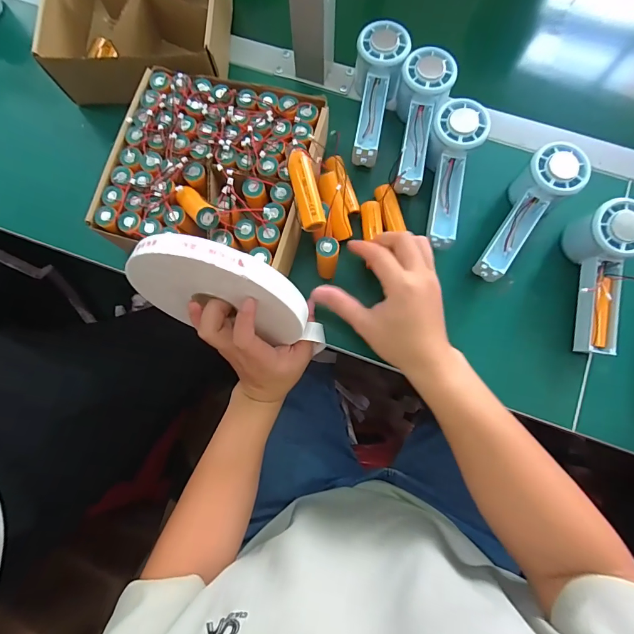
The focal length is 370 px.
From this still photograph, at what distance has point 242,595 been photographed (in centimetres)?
29.0

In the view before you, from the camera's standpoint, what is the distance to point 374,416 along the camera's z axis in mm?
977

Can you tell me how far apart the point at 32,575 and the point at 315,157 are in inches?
30.56

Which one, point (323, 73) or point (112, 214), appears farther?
point (323, 73)

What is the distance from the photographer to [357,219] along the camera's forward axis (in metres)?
0.42

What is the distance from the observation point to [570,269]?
40.9 centimetres

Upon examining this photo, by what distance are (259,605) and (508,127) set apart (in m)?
0.54

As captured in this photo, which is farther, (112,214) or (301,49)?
(301,49)

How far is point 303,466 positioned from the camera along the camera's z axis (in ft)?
1.71

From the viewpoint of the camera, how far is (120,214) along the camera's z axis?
355mm

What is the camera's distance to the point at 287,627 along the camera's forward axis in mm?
243

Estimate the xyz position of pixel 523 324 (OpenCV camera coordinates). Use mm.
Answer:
(229, 8, 412)

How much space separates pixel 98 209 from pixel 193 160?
10.2cm

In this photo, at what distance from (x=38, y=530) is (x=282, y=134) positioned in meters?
0.72

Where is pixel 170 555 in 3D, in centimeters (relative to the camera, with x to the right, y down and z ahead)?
(-14.4, 23.5, 36.6)

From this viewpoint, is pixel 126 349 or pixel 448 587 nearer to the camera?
pixel 448 587

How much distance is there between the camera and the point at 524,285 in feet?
1.35

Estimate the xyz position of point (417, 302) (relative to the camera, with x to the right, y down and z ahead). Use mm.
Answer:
(90, -13, 334)

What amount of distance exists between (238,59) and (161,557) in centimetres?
57.5

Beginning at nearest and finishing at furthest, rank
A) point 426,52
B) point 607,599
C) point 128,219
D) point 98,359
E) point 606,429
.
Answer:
1. point 607,599
2. point 128,219
3. point 426,52
4. point 606,429
5. point 98,359

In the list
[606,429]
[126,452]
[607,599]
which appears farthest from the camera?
[126,452]

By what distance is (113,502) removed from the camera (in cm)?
72.8

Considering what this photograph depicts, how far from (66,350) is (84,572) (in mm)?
416
